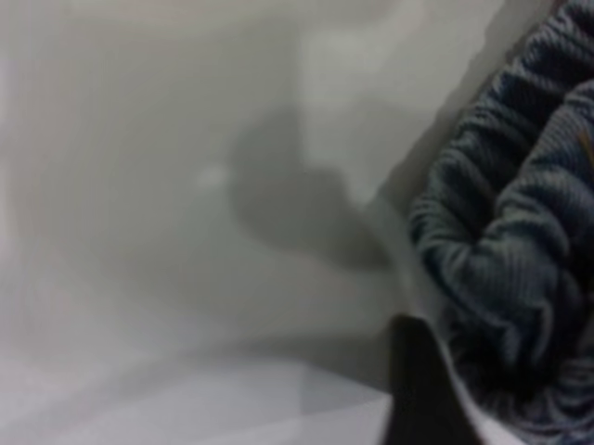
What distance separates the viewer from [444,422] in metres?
0.087

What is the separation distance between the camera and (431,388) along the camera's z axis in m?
0.097

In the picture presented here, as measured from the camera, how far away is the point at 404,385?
0.324ft

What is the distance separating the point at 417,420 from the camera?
0.286 feet

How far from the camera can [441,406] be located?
9.1 centimetres

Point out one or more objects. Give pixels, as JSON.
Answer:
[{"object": "waistband", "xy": [520, 241]}]

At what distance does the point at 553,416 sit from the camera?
0.122m

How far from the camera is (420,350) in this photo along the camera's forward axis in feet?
0.361

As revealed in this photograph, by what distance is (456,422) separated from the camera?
0.287 ft
